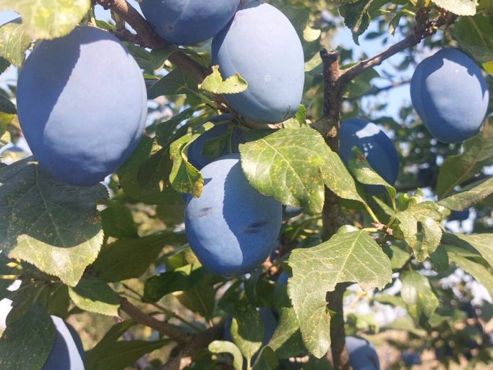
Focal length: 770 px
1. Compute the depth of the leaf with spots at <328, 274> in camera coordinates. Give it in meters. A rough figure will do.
0.29 m
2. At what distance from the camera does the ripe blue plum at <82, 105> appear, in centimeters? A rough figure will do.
26 cm
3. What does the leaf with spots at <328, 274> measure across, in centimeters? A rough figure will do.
4 cm
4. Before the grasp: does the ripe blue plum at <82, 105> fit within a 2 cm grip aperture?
No
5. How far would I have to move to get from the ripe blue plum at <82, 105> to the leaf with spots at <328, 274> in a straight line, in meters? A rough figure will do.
0.11 m
